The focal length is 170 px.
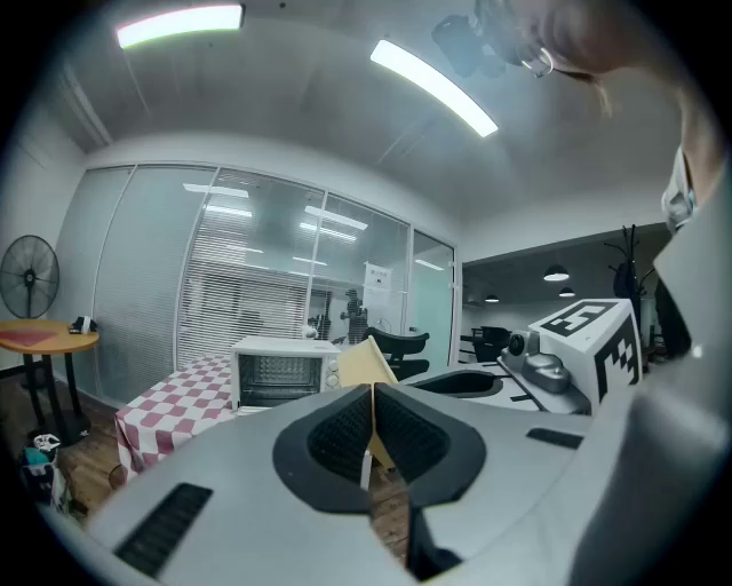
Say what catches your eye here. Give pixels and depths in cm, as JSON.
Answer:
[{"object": "container", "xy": [365, 364], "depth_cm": 16.6}]

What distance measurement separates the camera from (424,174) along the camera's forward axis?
6.990ft

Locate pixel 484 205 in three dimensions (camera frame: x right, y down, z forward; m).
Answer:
(1.765, -1.354, 2.132)

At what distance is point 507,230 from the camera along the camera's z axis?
183.4cm

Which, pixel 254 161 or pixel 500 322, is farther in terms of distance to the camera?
pixel 500 322

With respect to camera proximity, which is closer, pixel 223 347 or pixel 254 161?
pixel 223 347

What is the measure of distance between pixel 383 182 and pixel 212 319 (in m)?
2.249

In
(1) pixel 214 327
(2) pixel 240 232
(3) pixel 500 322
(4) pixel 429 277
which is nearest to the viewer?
(1) pixel 214 327

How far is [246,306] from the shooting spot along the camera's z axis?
3.998ft

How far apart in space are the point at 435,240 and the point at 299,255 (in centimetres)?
177.2

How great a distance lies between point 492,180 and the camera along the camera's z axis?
1.883m

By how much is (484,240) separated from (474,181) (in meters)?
0.926

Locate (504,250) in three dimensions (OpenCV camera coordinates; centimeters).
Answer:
(179.5, -59.0, 185.9)

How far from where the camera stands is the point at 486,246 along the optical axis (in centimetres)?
208.5

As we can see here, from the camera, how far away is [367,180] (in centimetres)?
177.4

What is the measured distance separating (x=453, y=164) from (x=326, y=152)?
5.474 feet

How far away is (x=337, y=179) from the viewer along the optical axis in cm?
161.6

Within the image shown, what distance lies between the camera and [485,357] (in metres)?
1.403
